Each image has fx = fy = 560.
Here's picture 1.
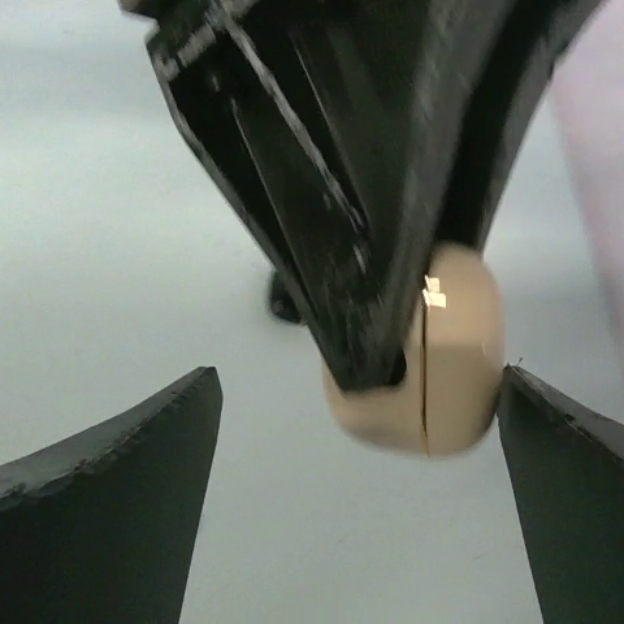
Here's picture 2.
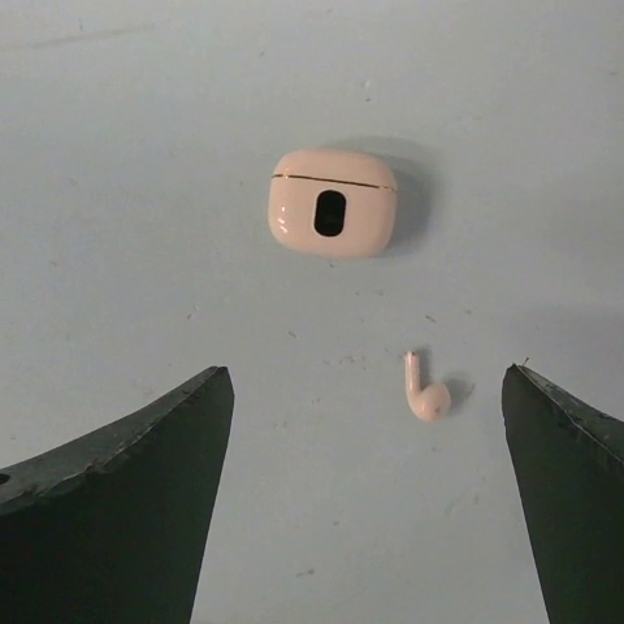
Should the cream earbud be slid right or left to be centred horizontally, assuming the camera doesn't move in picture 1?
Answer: left
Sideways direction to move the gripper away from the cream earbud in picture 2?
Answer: left
